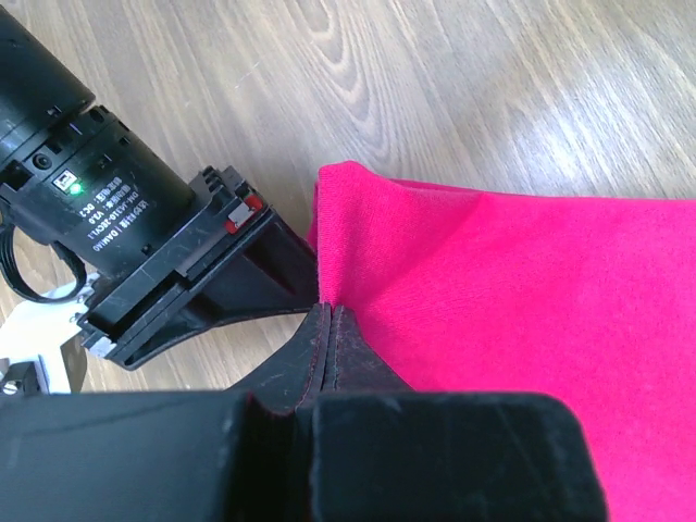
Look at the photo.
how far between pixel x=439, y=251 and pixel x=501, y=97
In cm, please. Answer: Estimated: 10 cm.
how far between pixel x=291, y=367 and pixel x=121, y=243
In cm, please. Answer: Estimated: 12 cm.
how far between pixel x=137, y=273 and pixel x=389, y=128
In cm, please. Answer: Estimated: 16 cm.
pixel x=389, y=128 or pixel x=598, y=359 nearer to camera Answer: I'd say pixel x=598, y=359.
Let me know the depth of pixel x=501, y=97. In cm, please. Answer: Pixel x=501, y=97 sits about 24 cm away.
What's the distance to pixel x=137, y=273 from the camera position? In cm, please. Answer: I'd estimate 17 cm.
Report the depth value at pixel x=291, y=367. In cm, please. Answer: It's 9 cm away.
